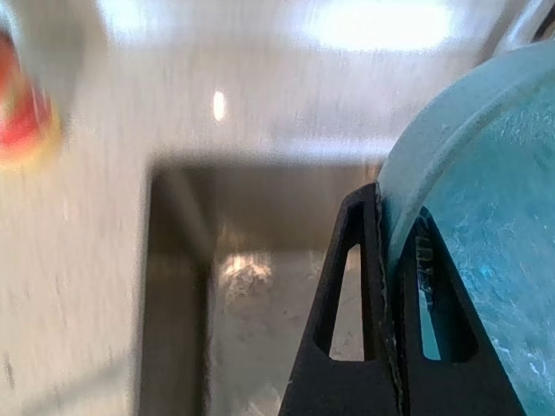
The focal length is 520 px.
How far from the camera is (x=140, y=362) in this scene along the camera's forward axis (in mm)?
297

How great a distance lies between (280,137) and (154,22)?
0.399ft

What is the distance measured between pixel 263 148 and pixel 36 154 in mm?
138

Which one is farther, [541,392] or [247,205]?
[247,205]

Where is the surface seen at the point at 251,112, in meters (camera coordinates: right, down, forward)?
(-0.017, -0.064, 0.363)

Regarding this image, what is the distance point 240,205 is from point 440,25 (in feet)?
0.670

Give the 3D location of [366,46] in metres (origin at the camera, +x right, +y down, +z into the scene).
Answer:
(0.066, -0.117, 0.385)

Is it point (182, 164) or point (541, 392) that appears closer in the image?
point (541, 392)

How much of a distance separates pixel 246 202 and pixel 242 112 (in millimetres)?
90

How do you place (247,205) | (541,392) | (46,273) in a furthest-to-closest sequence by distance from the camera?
1. (247,205)
2. (46,273)
3. (541,392)

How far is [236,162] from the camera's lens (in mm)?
365

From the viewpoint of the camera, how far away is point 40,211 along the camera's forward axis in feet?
1.083

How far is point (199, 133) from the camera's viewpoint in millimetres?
355

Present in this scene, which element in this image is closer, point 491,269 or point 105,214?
point 491,269

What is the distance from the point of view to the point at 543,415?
0.437 feet

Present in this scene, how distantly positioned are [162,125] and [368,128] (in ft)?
0.452

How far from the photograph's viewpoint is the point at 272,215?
0.457 metres

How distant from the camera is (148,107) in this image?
14.15 inches

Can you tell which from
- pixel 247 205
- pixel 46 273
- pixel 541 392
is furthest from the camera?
pixel 247 205

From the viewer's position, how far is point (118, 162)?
34.5 cm

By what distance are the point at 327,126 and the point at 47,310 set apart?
0.680 feet

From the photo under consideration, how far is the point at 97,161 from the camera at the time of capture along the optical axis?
0.344 metres

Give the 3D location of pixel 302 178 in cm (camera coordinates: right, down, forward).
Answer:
(2.0, -2.2, 39.9)
